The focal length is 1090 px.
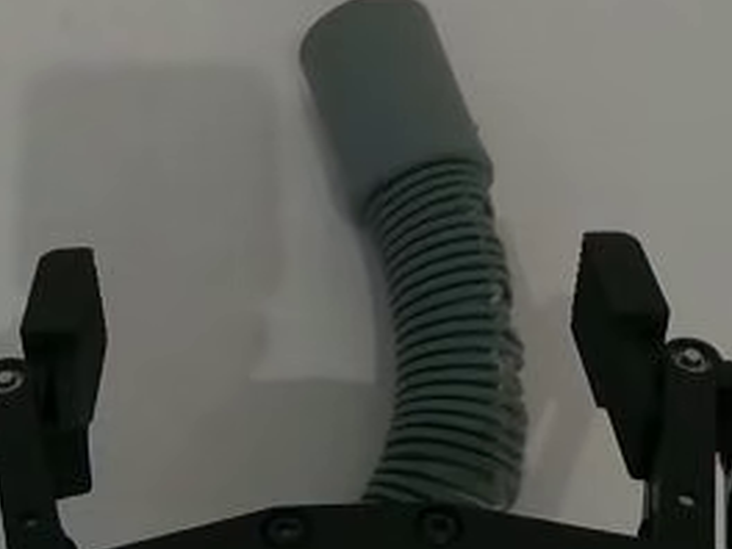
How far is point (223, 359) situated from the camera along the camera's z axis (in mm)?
185

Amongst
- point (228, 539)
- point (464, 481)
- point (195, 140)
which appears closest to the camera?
point (228, 539)

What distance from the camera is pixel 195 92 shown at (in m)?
0.204

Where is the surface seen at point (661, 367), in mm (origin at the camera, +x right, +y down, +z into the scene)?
(41, 13, 156)

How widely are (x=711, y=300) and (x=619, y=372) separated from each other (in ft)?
0.163

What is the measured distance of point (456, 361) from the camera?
0.169 m

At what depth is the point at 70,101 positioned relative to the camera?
0.200 meters

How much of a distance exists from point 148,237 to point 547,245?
73mm

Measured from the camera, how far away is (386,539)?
4.61 inches

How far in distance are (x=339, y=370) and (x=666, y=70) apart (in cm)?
9.3

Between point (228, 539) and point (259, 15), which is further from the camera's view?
point (259, 15)

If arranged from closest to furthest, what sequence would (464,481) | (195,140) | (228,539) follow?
1. (228,539)
2. (464,481)
3. (195,140)

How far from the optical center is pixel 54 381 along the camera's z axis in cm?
15.0

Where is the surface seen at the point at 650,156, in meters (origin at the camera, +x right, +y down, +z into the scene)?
(0.055, -0.023, 0.213)

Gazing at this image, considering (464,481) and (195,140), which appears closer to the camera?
(464,481)

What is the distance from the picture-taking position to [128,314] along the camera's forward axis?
18.6cm

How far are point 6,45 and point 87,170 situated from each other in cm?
3.2

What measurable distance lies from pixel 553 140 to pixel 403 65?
0.123ft

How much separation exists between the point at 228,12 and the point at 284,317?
0.212ft

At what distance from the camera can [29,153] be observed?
7.64 inches

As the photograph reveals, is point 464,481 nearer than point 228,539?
No

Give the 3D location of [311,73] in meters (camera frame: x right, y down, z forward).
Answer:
(-0.010, -0.037, 0.200)

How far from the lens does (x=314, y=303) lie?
19.2 cm
